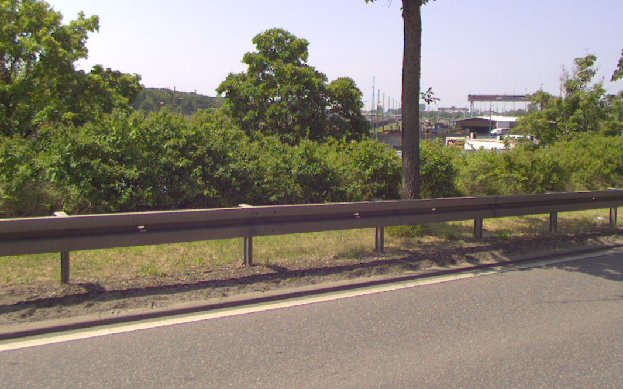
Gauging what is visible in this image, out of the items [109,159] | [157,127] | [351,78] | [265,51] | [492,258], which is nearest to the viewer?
[492,258]

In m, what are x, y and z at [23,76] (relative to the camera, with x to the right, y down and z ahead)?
(-5.90, -2.30, 11.17)

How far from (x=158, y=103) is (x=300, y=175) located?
312 cm

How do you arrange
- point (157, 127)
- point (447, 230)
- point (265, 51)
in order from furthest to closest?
point (265, 51)
point (157, 127)
point (447, 230)

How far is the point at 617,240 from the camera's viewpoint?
9.76 metres

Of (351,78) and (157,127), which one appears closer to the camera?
(157,127)

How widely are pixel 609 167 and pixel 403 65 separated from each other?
1470cm

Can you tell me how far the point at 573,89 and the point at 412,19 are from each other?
1903 cm

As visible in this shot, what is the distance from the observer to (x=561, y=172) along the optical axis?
1777cm

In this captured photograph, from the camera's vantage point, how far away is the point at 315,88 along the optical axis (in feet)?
60.5

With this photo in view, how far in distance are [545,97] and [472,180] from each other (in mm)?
12830

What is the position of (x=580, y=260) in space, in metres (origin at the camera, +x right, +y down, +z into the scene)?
(3.50, 0.80, 8.03)

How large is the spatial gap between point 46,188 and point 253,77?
10834mm

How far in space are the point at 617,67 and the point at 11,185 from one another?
1518 cm

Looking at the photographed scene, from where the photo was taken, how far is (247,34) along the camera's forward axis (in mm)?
18744

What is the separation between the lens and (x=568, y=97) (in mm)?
24958

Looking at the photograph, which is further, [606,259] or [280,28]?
[280,28]

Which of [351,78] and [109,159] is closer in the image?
[109,159]

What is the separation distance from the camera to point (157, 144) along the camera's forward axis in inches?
399

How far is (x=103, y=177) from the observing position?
30.2 ft

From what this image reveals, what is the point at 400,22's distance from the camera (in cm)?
834

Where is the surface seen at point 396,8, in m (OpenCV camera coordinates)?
(1.29, -2.72, 8.69)

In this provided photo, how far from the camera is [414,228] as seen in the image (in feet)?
28.8
